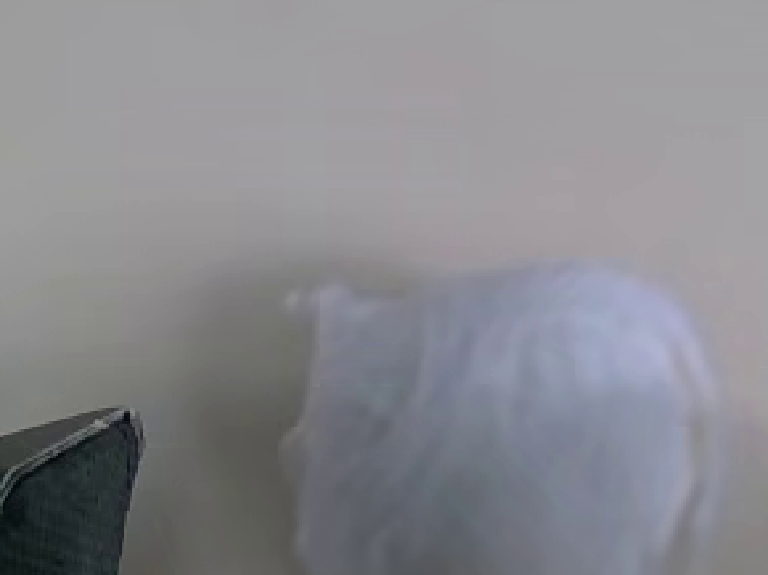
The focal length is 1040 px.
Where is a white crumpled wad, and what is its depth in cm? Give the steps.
Position in the image: (507, 470)
Opposite edges: (292, 483), (711, 483)
Span in the image = 711 - 292 = 419 px
Physical span ≈ 4.7 cm
Distance from the camera = focal length × physical span / span in the image = 1040 × 4.7 / 419 = 11.7 cm
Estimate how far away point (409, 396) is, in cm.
12.2
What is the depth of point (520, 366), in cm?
11.4
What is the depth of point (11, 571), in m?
0.072
